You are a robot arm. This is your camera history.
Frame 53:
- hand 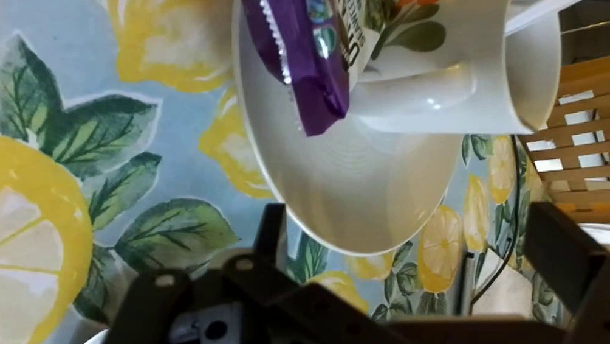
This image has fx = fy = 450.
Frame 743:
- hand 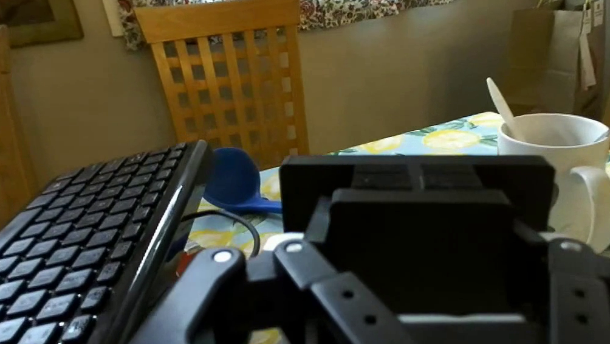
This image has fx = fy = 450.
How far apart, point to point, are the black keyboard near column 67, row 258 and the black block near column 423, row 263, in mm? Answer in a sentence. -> From the black keyboard near column 67, row 258 to the black block near column 423, row 263 it is 203 millimetres.
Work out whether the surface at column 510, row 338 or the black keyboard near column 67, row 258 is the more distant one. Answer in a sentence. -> Depth comparison of the surface at column 510, row 338 and the black keyboard near column 67, row 258: the farther is the black keyboard near column 67, row 258.
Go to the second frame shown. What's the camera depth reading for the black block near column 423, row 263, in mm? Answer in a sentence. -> In camera coordinates, the black block near column 423, row 263 has a depth of 134 millimetres.
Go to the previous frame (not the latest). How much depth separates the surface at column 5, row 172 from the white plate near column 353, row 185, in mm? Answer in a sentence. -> Measured from the camera, the white plate near column 353, row 185 sits behind the surface at column 5, row 172 by 120 millimetres.
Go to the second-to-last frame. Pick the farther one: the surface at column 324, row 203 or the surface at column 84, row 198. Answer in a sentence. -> Of the surface at column 324, row 203 and the surface at column 84, row 198, the more remote from the camera is the surface at column 324, row 203.
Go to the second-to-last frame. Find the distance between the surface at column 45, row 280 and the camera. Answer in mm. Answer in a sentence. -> From where the picture was taken, the surface at column 45, row 280 is about 165 millimetres away.
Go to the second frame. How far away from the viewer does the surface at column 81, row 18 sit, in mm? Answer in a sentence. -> The surface at column 81, row 18 is at a depth of 1157 millimetres.
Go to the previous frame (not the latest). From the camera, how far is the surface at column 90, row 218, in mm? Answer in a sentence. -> The depth of the surface at column 90, row 218 is 175 millimetres.
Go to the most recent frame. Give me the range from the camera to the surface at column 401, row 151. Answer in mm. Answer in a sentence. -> The range from the camera to the surface at column 401, row 151 is 627 millimetres.
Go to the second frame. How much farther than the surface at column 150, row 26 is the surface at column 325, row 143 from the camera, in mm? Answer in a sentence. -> Subtracting the depth of the surface at column 150, row 26 from that of the surface at column 325, row 143 gives 448 millimetres.
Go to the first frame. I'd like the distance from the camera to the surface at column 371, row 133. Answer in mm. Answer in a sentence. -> The distance between the lens and the surface at column 371, row 133 is 289 millimetres.
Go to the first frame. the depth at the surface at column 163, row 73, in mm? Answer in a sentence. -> Seen from the camera, the surface at column 163, row 73 lies at a depth of 192 millimetres.
